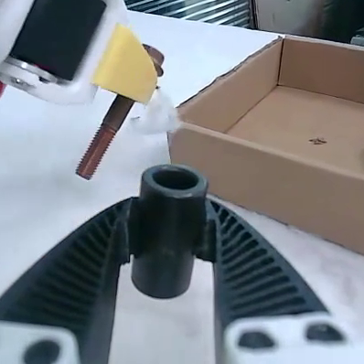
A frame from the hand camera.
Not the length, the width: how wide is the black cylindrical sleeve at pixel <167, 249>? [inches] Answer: 0.8
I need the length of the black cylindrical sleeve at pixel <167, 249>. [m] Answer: 0.040
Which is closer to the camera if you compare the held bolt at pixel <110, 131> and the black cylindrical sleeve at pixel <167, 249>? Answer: black cylindrical sleeve
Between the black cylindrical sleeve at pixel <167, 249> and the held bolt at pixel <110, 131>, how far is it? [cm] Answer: 8.6
